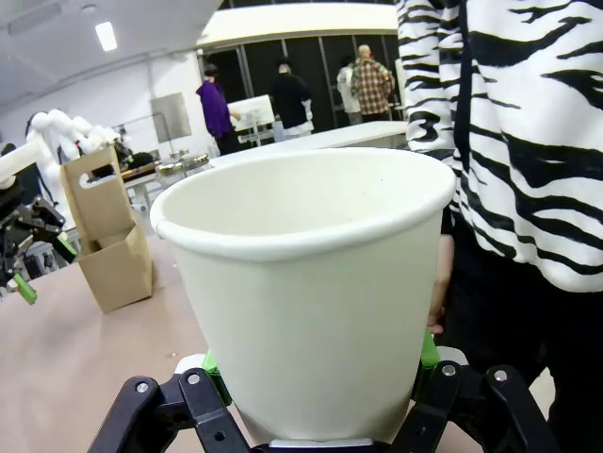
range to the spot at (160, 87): 550.5 centimetres
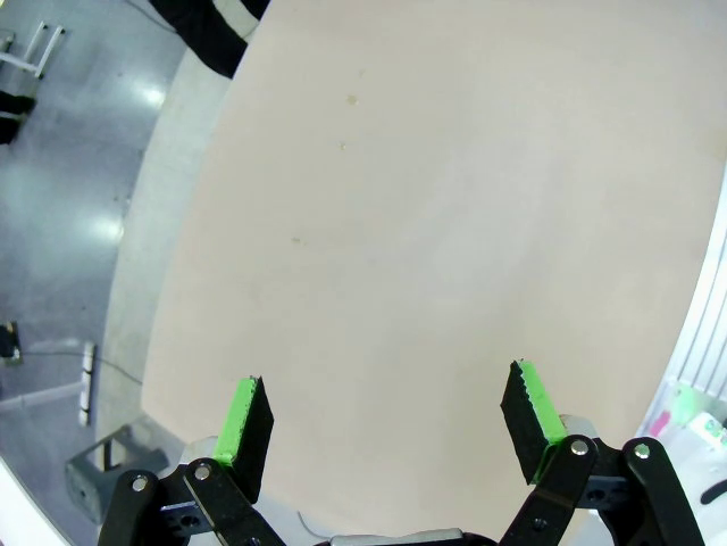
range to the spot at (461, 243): 41.0 centimetres
